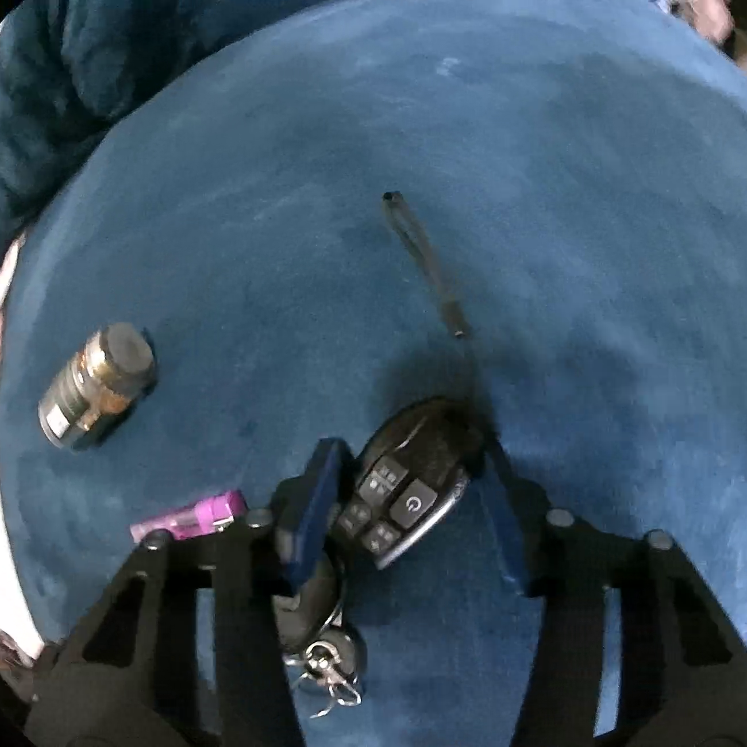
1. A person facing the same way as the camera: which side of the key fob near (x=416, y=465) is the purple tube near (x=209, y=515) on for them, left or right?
left
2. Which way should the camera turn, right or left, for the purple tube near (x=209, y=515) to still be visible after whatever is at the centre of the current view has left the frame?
left
